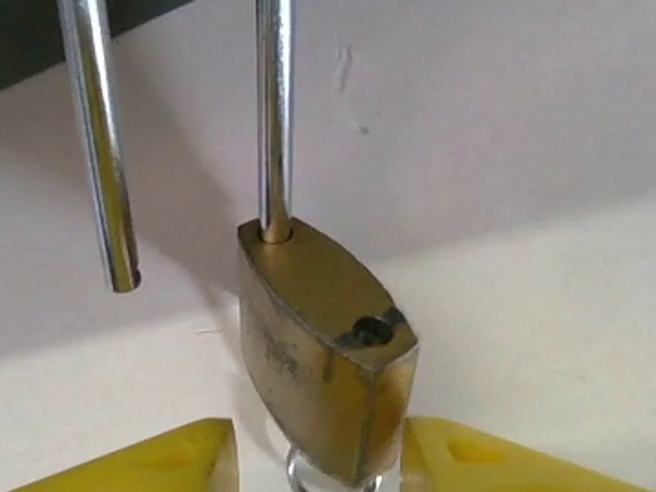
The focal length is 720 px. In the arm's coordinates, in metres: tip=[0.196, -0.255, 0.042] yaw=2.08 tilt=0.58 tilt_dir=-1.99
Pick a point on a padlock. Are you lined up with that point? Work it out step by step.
Padlock: at (315, 342)
Going straight down, the gripper lands at: (319, 451)
Offset right in the picture ~ 0.003 m
Offset up in the picture ~ 0.017 m
Picture right, in the arm's axes = (cos(yaw), sin(yaw)) = (cos(2.08), sin(2.08)) = (-0.487, 0.873)
Picture up, in the arm's axes = (-sin(yaw), cos(yaw)) = (-0.873, -0.487)
Move = offset right * picture right + offset up * picture up = 0.003 * (-0.487, 0.873) + 0.017 * (-0.873, -0.487) = (-0.016, -0.006) m
New position = tip + move = (0.196, -0.255) + (-0.016, -0.006) = (0.180, -0.261) m
Length of the move = sqrt((-0.016)**2 + (-0.006)**2) = 0.017 m
Lined up (within 0.02 m)? 0.017 < 0.02, so yes
